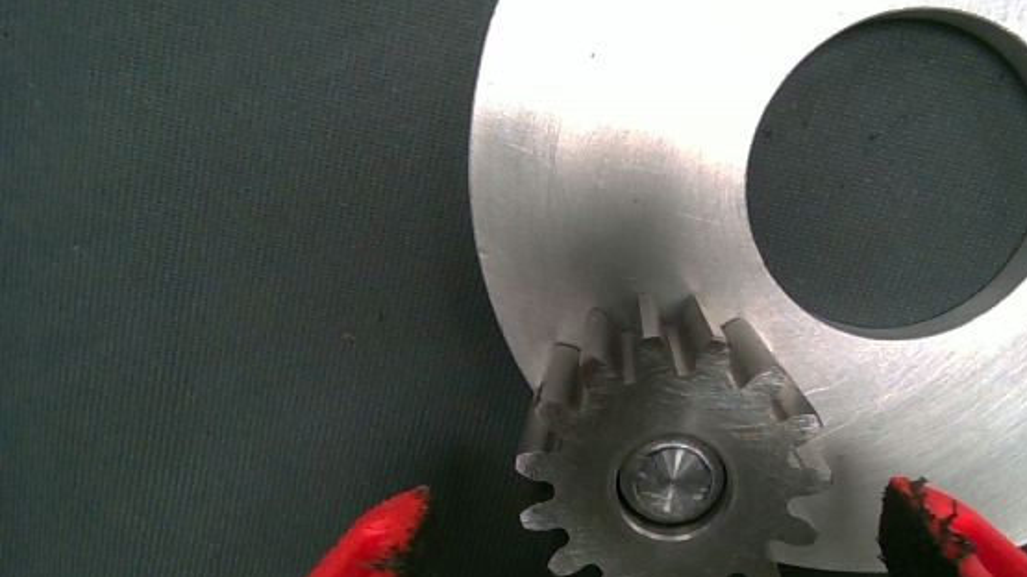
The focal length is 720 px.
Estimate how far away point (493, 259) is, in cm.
11.8
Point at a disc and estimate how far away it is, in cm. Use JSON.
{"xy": [611, 156], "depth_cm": 11.2}
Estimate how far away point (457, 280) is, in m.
0.121
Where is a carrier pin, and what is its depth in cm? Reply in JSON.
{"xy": [670, 481], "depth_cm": 9.7}
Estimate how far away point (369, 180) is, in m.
0.118
